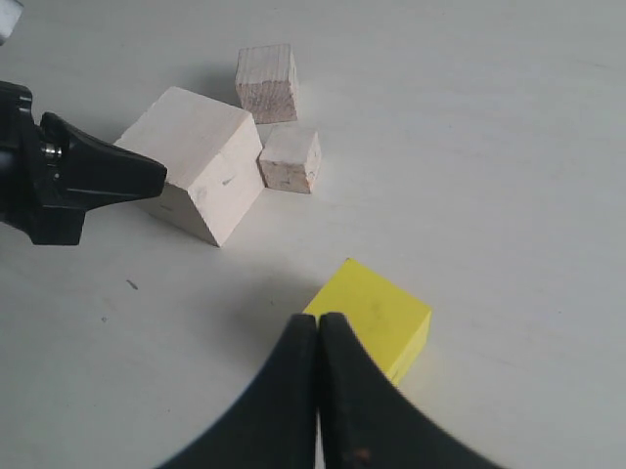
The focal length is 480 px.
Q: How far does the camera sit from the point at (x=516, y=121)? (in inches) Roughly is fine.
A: The point at (x=516, y=121) sits about 17 in away.
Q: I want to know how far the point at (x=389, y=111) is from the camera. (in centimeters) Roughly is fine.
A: I'd say 45 cm.
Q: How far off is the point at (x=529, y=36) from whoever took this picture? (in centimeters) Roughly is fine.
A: It's roughly 47 cm from the lens.
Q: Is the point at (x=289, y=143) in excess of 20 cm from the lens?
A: yes
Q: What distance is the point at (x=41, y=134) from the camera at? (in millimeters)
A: Roughly 256 mm from the viewpoint.
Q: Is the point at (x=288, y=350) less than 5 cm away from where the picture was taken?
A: no
